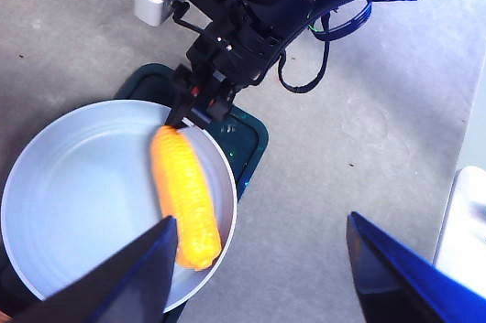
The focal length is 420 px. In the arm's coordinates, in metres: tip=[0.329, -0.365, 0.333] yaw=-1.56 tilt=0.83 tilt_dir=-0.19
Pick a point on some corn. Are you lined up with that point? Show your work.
Corn: pixel (185, 195)
Going straight down, the gripper lands at: (197, 297)
Offset right in the picture ≈ -0.019 m
Offset up in the picture ≈ 0.083 m
Picture right, in the arm's axes = (cos(yaw), sin(yaw)) = (cos(-1.56), sin(-1.56)) = (0.011, -1.000)
Picture up, in the arm's axes = (-sin(yaw), cos(yaw)) = (1.000, 0.011)
Move = offset right × picture right + offset up × picture up = -0.019 × (0.011, -1.000) + 0.083 × (1.000, 0.011) = (0.083, 0.020) m
Target = tip + move = (0.329, -0.365) + (0.083, 0.020) = (0.412, -0.345) m
Length of the move = √(0.083² + 0.020²) = 0.085 m
Lined up (within 0.02 m)? 0.085 ≥ 0.02, so no
